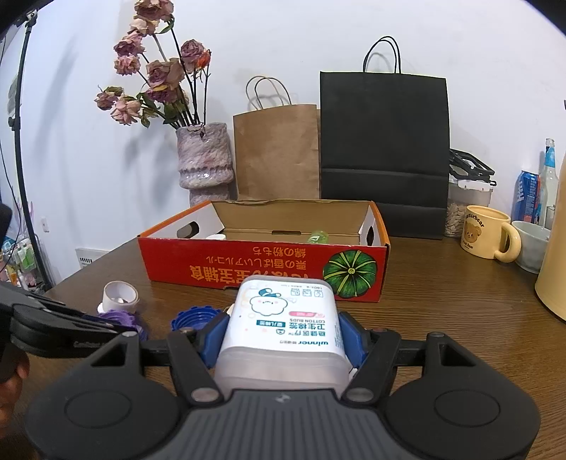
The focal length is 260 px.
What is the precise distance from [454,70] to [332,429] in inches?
27.22

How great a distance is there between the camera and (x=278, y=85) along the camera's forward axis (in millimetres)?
529

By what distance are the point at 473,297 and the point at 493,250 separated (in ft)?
0.534

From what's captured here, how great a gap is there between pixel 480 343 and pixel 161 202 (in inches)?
33.25

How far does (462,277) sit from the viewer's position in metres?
0.319

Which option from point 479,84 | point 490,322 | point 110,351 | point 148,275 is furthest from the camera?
point 479,84

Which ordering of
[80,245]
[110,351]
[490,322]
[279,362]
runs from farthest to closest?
1. [80,245]
2. [490,322]
3. [279,362]
4. [110,351]

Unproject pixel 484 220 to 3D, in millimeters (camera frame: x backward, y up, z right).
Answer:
(-350, 59, 342)

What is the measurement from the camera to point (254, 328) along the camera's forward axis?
0.382 ft

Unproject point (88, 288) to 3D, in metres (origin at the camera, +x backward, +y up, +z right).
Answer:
(-0.340, -0.053, -0.319)

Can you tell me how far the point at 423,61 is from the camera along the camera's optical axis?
0.409 m

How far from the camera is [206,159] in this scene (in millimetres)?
532

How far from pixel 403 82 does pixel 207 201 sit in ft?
1.493

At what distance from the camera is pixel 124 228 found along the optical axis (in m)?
0.848

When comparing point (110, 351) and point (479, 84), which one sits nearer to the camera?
point (110, 351)

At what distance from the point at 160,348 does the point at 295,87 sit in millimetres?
614

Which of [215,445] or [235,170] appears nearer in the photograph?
[215,445]

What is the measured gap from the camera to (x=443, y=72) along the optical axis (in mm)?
405

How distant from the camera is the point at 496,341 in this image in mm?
195

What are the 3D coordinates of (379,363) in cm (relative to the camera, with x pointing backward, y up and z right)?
(-7.1, -3.2, 2.9)

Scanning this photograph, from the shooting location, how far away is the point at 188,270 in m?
0.327

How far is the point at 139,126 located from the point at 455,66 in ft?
2.947

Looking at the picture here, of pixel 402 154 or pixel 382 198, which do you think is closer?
pixel 402 154
